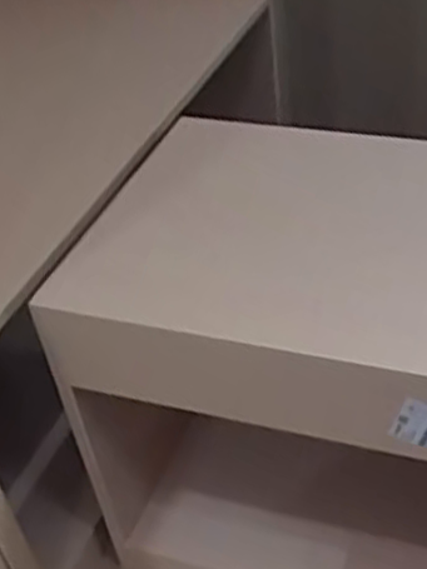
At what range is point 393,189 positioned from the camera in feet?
3.84

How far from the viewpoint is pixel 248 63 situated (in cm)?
169.5

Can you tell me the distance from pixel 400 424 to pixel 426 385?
68mm

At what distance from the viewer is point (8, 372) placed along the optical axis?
1482mm

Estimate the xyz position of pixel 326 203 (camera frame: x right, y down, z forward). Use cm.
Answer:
(16.0, -11.5, 120.6)

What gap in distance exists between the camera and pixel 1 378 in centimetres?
148.9

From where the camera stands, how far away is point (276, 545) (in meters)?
1.13

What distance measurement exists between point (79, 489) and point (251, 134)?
57.4cm

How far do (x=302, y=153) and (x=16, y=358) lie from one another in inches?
24.75

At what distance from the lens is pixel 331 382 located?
812mm

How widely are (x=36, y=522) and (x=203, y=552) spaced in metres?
0.27

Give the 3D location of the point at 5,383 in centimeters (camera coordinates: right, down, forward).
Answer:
(-36.3, 17.4, 149.0)

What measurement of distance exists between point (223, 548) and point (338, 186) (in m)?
0.52

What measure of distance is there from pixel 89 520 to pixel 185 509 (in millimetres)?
177

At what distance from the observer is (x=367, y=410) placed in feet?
2.70

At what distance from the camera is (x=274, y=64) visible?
5.769 ft

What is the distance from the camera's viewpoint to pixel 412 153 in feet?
3.66

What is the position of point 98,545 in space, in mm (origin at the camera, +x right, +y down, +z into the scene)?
(-169, 383, 1222)
